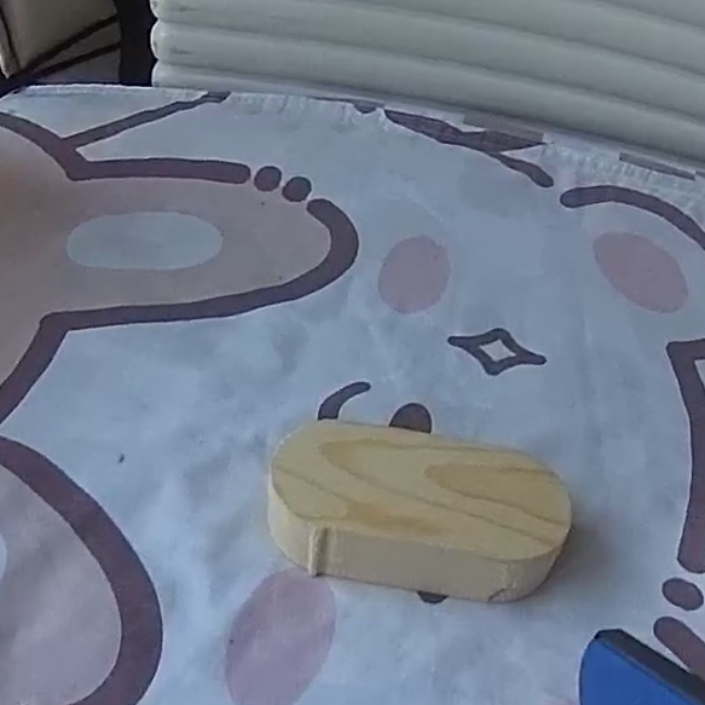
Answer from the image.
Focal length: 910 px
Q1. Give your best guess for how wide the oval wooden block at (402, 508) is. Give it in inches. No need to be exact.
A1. 2 inches

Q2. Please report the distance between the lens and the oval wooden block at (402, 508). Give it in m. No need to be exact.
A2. 0.26 metres

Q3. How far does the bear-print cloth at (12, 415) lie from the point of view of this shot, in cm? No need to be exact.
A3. 31 centimetres

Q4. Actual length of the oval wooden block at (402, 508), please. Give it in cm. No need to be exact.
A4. 9 centimetres

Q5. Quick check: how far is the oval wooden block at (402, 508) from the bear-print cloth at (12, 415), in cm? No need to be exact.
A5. 14 centimetres

